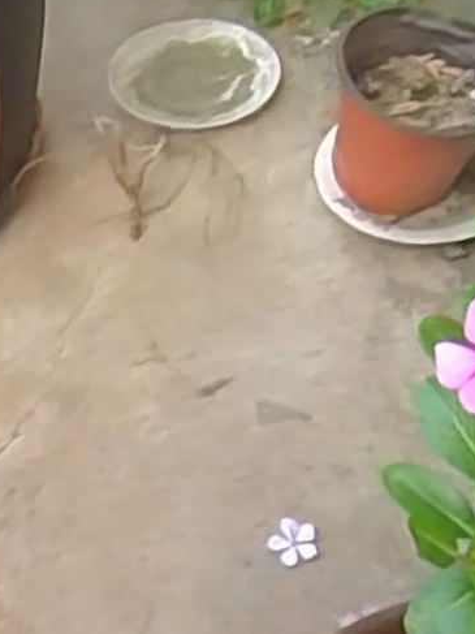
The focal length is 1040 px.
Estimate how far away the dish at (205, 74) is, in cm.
100.3
